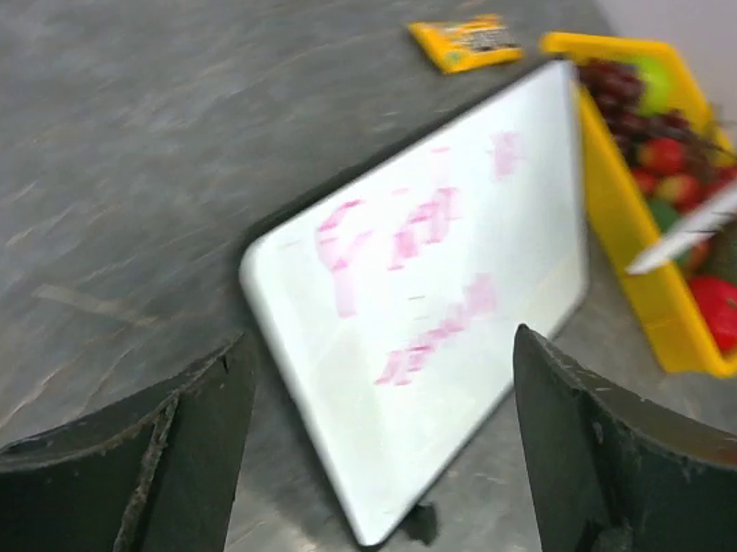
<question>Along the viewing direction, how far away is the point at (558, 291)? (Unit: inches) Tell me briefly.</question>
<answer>Along the camera's viewing axis, the point at (558, 291) is 17 inches out.</answer>
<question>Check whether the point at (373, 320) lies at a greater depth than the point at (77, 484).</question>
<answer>yes</answer>
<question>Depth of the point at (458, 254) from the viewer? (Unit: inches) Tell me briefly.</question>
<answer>Looking through the camera, the point at (458, 254) is about 12 inches away.</answer>
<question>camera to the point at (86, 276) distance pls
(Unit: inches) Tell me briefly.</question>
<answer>From where the picture was taken, the point at (86, 276) is about 13 inches away.</answer>
